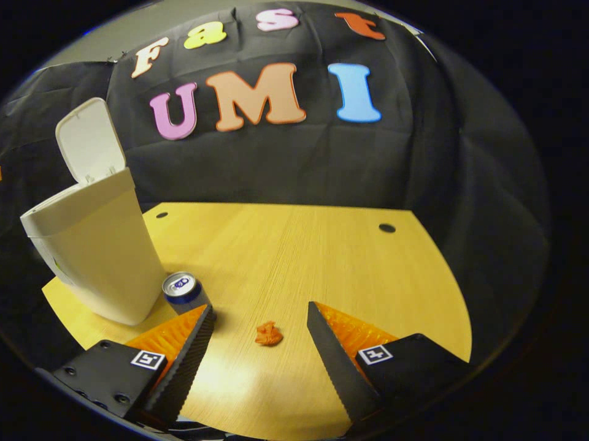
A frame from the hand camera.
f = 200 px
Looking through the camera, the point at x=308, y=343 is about 22 centimeters away.
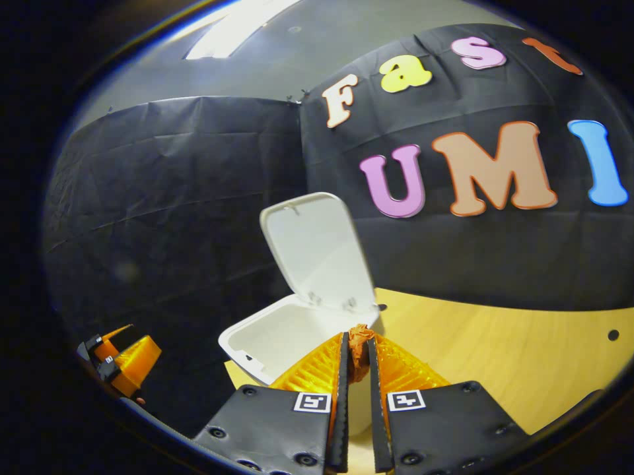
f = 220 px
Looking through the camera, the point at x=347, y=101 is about 86 centimeters away.
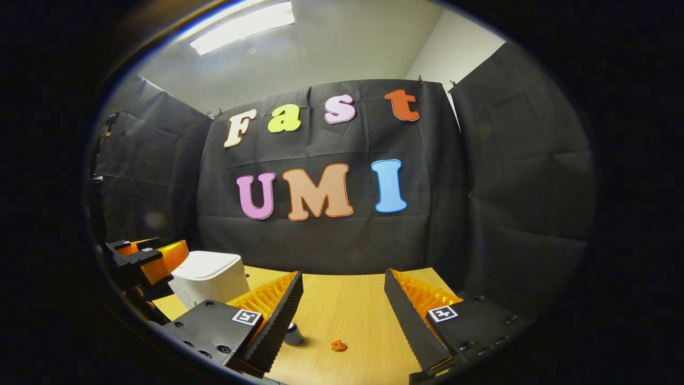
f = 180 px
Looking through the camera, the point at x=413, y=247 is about 78 centimeters away.
